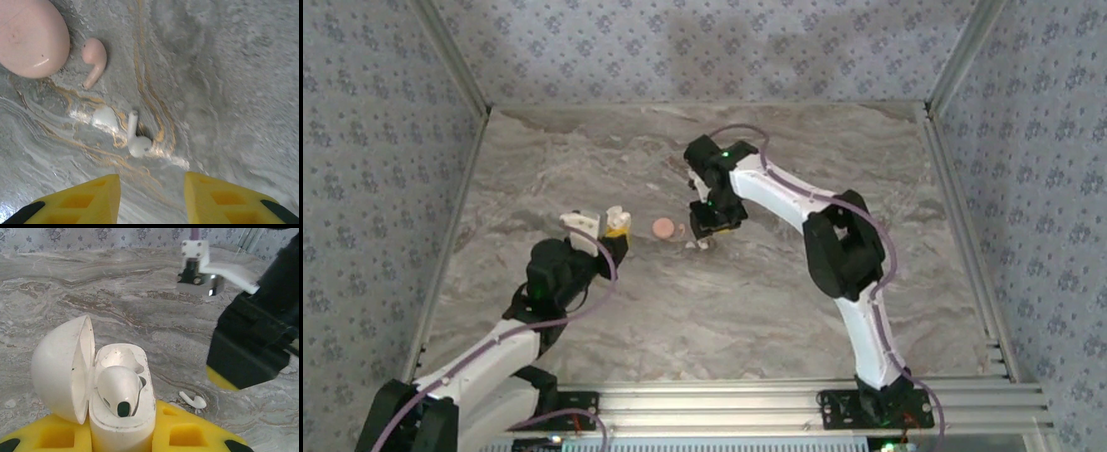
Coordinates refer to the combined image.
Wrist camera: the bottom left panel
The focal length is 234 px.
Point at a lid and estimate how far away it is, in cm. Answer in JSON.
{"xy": [60, 369], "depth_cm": 6.5}
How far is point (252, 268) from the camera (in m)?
0.636
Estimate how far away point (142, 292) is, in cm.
44.4
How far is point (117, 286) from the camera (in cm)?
44.3
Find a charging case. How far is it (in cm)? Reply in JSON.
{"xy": [122, 439], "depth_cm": 6.3}
